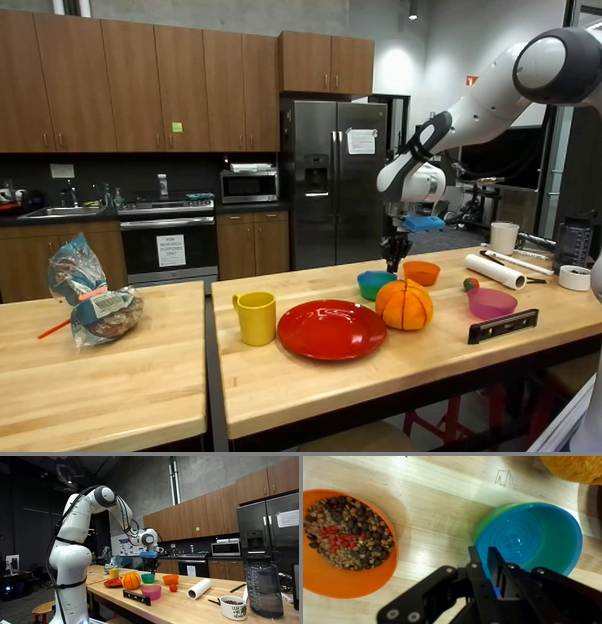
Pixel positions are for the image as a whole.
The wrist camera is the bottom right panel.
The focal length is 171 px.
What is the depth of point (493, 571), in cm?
15.6
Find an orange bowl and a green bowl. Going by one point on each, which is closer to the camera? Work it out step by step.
Orange bowl: pixel (350, 584), depth ≈ 20.4 cm
Green bowl: pixel (531, 533), depth ≈ 22.9 cm
Comparison: 20.4 < 22.9
Closer to the camera: orange bowl
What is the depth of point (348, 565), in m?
0.21
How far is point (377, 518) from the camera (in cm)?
19.8
